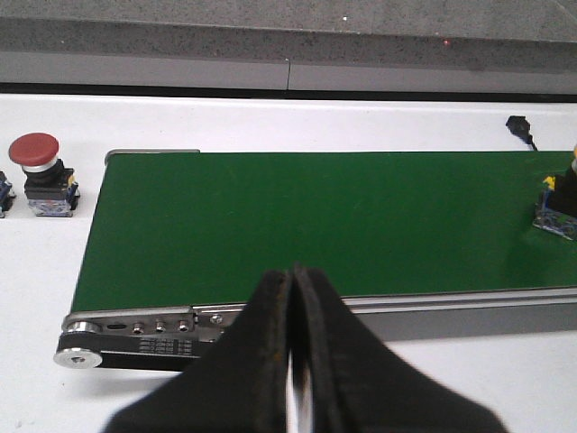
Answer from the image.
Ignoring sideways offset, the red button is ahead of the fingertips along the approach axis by 26.8 centimetres.
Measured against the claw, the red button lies left.
